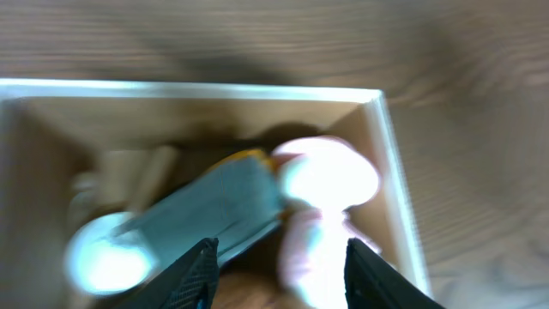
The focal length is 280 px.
Is the container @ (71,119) left or right of the gripper, and by how much?
Options: left: 11.1cm | right: 11.1cm
left: 11.1cm
How far ahead along the tool axis is the container from the TCP?
Options: 7.2cm | 4.8cm | 3.2cm
7.2cm
